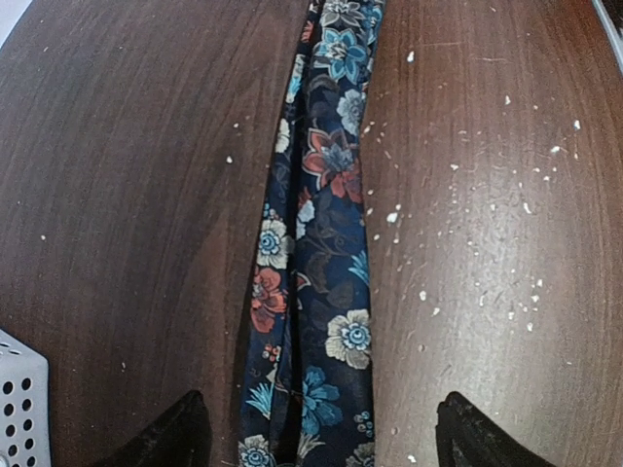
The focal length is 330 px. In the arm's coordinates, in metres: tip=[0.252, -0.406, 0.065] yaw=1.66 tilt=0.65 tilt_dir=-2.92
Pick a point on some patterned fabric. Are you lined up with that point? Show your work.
Patterned fabric: pixel (308, 417)
Where the gripper would land, going straight down: (334, 382)
Offset right in the image ~ -0.012 m
Offset up in the image ~ -0.019 m
Image right, in the arm's axes = (cos(yaw), sin(yaw)) = (cos(1.66), sin(1.66)) = (-0.089, 0.996)
Image up, in the arm's axes = (-sin(yaw), cos(yaw)) = (-0.996, -0.089)
Move = offset right * image right + offset up * image up = -0.012 * (-0.089, 0.996) + (-0.019) * (-0.996, -0.089) = (0.020, -0.010) m
New position = tip + move = (0.252, -0.406) + (0.020, -0.010) = (0.272, -0.416) m
Distance to move = sqrt(0.020**2 + (-0.010)**2) = 0.022 m
Lined up (within 0.02 m)? 0.022 >= 0.02, so no
